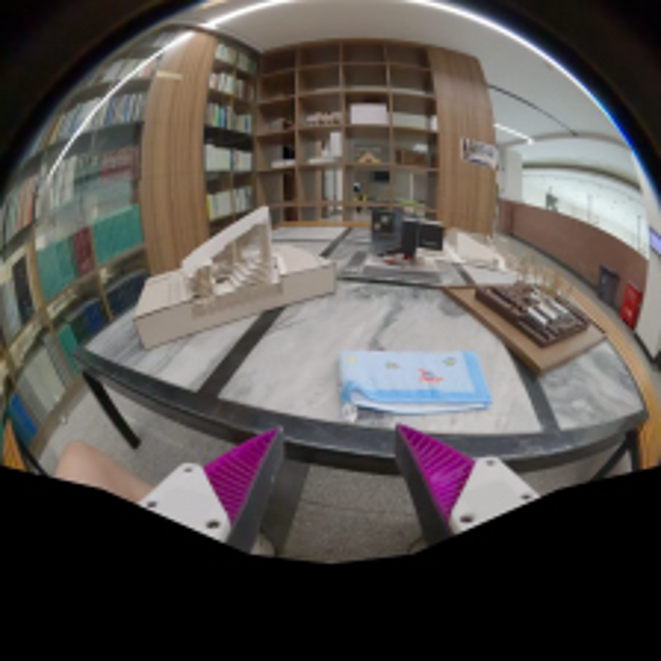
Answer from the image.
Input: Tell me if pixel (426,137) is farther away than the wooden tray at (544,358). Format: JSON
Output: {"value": true}
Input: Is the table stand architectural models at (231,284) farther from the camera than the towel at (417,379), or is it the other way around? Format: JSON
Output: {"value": "table stand architectural models"}
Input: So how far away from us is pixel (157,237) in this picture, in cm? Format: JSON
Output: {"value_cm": 147.2}
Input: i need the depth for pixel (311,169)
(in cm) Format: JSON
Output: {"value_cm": 290.1}
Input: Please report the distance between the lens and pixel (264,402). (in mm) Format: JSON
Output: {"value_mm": 377}
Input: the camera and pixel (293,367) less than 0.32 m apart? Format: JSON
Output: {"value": false}
